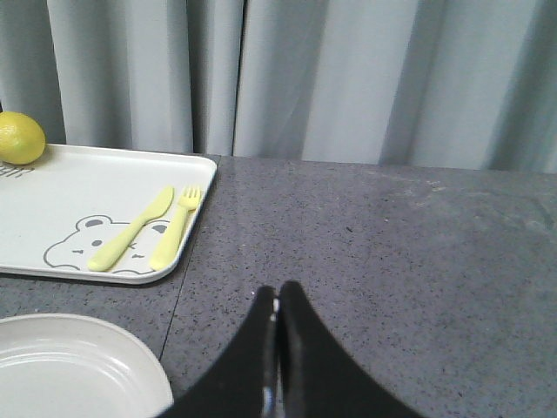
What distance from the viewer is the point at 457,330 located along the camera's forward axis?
363 mm

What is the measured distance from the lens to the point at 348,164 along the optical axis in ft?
2.15

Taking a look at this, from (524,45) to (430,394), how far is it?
507mm

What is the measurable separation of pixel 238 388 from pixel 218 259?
1.181 ft

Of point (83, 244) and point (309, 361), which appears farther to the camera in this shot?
point (83, 244)

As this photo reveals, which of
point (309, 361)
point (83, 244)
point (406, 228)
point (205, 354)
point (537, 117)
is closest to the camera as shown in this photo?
point (309, 361)

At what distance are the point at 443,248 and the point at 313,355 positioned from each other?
0.43 m

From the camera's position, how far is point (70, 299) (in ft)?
1.19

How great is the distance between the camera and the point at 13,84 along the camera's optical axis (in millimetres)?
622

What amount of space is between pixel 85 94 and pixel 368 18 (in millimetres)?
407

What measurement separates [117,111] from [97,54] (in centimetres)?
8.6

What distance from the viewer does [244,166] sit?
2.034 feet

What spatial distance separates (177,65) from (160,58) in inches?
0.95

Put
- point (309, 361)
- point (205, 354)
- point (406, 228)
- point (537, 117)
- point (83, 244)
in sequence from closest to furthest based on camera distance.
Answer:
point (309, 361)
point (205, 354)
point (83, 244)
point (406, 228)
point (537, 117)

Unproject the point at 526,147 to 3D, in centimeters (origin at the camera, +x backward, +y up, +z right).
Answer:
(-69.6, 8.2, 40.4)

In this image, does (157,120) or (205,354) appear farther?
(157,120)

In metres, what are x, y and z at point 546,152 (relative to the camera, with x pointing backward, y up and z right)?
(-0.680, 0.072, 0.425)

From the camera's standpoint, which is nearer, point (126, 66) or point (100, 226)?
point (100, 226)

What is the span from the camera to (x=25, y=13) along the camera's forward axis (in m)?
0.59

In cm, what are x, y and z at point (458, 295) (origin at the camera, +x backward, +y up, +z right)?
(-40.3, -9.0, 17.0)

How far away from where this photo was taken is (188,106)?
63.1 cm

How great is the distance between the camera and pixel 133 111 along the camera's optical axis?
2.104 ft

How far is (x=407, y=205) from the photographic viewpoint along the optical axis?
1.805 ft
